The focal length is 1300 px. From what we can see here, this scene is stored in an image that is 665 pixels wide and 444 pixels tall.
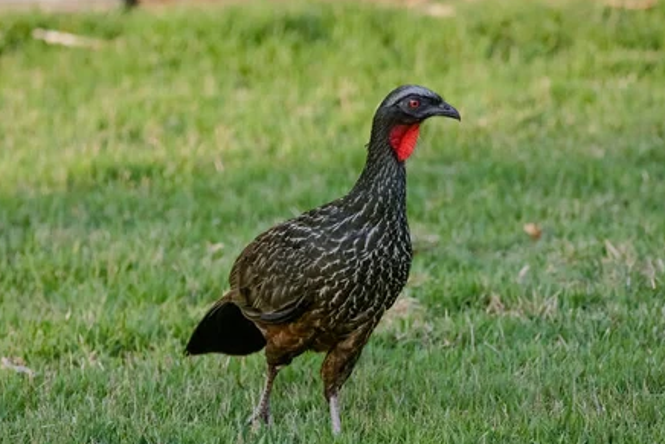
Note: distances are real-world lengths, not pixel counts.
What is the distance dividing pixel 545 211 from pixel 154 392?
306 centimetres

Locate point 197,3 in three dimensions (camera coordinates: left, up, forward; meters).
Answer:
(1.12, 1.81, 10.81)

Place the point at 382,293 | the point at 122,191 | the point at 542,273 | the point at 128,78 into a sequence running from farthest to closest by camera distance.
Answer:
the point at 128,78
the point at 122,191
the point at 542,273
the point at 382,293

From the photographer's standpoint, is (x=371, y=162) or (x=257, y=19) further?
(x=257, y=19)

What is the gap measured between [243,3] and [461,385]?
5905 mm

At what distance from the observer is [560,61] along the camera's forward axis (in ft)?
33.4

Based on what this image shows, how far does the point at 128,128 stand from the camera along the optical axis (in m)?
9.10

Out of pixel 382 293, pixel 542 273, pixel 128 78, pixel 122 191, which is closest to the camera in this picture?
pixel 382 293

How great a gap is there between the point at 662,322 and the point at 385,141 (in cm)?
173

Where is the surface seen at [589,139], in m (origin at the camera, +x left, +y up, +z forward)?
(-1.73, 0.56, 8.77)

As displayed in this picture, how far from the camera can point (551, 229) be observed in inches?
289

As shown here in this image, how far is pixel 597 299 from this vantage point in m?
6.41

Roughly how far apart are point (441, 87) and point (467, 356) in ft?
13.8

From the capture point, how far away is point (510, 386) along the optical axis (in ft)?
17.5

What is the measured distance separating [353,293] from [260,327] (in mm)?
570

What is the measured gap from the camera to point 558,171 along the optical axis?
816 cm

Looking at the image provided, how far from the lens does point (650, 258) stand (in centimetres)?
671

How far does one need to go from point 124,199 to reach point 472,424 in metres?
3.71

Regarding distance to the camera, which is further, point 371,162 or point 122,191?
point 122,191

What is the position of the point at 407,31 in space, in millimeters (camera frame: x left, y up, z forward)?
(-599, 1513, 10338)

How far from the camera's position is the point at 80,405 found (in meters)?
5.27

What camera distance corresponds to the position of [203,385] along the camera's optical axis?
5548 millimetres

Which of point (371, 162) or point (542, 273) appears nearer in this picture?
point (371, 162)
